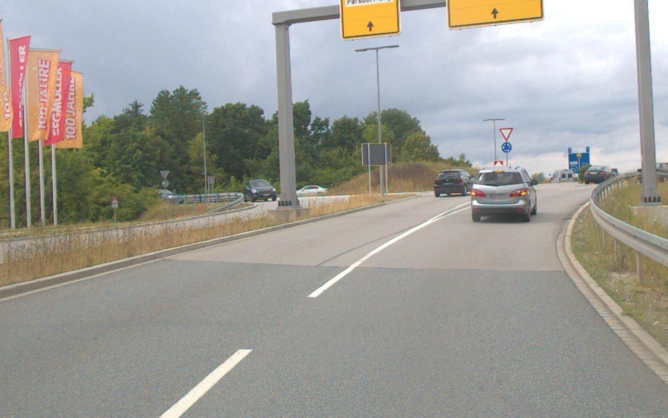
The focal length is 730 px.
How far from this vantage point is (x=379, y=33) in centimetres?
2327

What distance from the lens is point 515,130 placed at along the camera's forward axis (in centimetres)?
3999

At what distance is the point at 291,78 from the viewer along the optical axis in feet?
81.3

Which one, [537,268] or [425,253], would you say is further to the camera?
[425,253]

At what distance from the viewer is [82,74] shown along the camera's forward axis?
38.8 meters

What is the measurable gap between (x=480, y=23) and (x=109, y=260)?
46.8 feet

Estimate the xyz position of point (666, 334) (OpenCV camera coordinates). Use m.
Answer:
(3.24, 1.17, 6.93)

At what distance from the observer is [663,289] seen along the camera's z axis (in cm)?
971

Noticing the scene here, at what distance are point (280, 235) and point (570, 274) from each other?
9145mm

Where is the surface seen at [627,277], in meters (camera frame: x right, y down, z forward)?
(4.51, 1.01, 10.94)

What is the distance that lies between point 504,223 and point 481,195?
102 cm

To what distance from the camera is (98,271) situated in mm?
11675

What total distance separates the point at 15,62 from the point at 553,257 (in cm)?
2634

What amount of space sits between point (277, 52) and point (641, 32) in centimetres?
1164

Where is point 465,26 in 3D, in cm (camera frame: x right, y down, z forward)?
(414, -547, 2245)

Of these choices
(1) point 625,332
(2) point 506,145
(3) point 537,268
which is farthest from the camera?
(2) point 506,145

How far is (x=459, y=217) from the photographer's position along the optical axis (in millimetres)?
24126

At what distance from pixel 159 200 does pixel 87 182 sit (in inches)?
640

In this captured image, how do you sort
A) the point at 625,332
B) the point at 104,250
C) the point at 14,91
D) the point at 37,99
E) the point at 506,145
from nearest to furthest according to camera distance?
the point at 625,332, the point at 104,250, the point at 14,91, the point at 37,99, the point at 506,145

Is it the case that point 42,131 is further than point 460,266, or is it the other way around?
point 42,131

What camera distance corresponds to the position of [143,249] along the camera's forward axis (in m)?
14.0

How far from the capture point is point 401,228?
20.4 metres

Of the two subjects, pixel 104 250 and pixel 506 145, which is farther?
pixel 506 145
